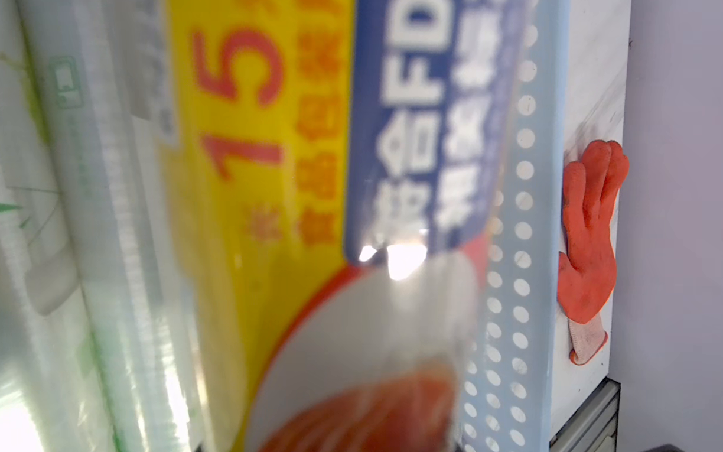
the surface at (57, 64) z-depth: 9.7 cm
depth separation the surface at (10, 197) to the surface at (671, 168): 37.7 cm
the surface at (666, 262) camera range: 49.4 cm
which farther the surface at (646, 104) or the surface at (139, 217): the surface at (646, 104)
